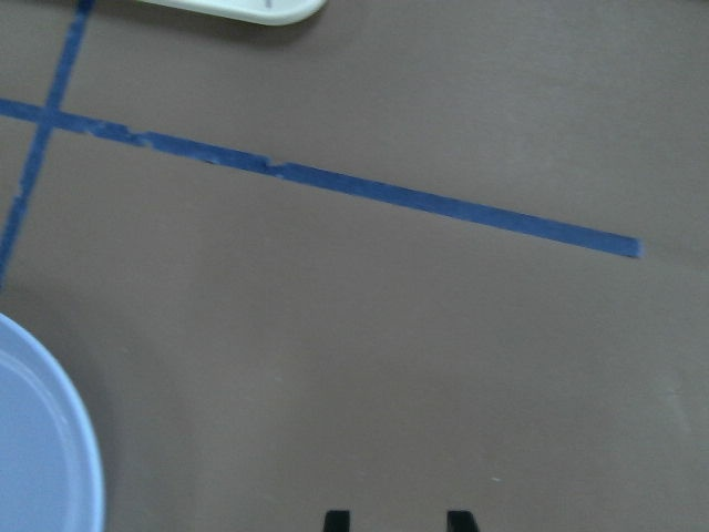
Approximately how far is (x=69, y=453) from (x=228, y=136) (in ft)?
0.594

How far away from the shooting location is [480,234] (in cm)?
26.0

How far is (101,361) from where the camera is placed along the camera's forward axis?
0.868 ft

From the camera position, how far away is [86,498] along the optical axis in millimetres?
250

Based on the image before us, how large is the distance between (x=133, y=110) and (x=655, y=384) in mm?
305

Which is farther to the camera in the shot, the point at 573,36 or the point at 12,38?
the point at 12,38

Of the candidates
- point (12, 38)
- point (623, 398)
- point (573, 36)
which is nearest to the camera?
point (623, 398)

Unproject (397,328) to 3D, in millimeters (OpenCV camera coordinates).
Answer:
(21, 32, 256)

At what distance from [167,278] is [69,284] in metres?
0.054

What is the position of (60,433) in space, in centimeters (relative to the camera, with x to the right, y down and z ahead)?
(-14.9, 8.5, 25.7)

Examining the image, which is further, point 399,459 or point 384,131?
point 384,131

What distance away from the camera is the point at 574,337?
249 mm

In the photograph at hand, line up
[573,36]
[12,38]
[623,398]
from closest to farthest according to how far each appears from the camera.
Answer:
1. [623,398]
2. [573,36]
3. [12,38]

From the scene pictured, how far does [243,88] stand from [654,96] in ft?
0.712

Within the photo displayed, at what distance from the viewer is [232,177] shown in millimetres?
274

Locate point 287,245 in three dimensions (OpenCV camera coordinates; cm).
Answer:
(-3.6, -1.0, 26.7)

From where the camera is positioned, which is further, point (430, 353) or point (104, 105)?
point (104, 105)

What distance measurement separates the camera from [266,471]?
25.1 centimetres

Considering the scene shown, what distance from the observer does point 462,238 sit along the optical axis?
0.260 m

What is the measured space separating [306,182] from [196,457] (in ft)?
0.491

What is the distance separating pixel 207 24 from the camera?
0.288 m

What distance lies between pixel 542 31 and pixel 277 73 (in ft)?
0.474

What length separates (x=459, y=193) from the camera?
264 mm
